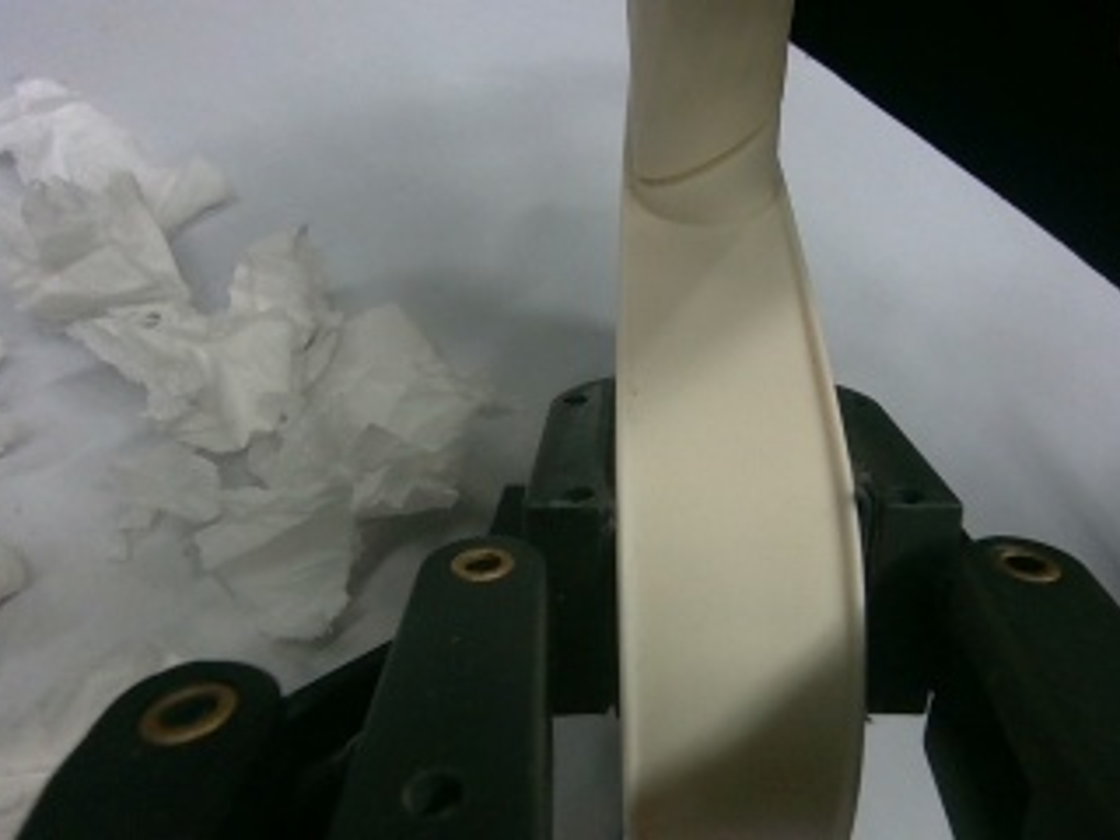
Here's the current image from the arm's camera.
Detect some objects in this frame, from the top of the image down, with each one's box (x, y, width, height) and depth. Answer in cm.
crumpled white tissue: [66, 228, 274, 224]; 14.6 cm
crumpled white tissue: [248, 304, 242, 214]; 14.4 cm
crumpled white tissue: [112, 441, 108, 91]; 14.1 cm
crumpled white tissue: [196, 483, 164, 157]; 14.2 cm

